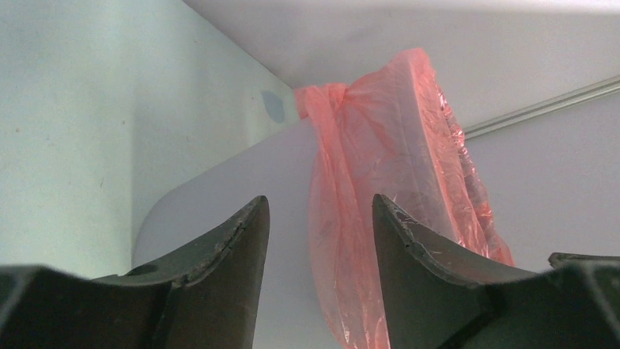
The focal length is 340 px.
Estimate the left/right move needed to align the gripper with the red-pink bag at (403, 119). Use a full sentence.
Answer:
The lateral shift required before the jaws line up with the red-pink bag at (403, 119) is 43 millimetres to the right.
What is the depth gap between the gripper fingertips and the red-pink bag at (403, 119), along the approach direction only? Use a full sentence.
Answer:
The red-pink bag at (403, 119) lies ahead of the gripper tips, along the gripper axis, by 46 millimetres.
